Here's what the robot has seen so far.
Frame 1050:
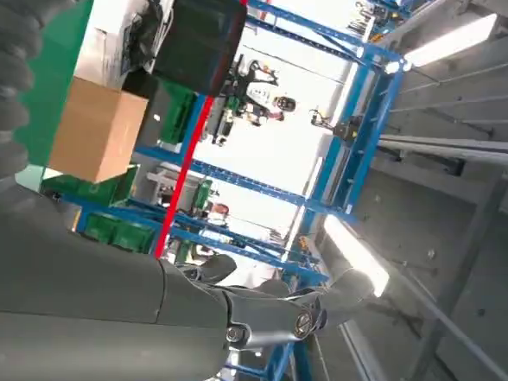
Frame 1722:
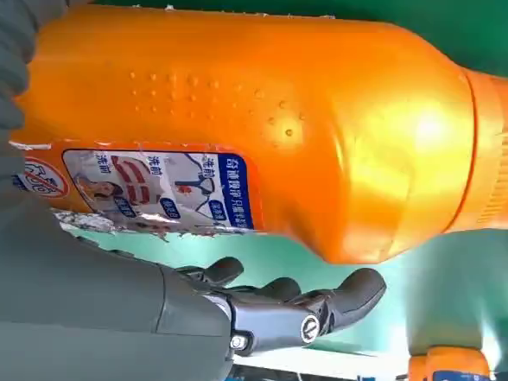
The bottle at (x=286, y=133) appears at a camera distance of 0.142 m.
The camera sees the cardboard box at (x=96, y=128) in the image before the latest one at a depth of 0.844 m.
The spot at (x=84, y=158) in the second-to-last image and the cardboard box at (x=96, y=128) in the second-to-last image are 0.070 m apart.
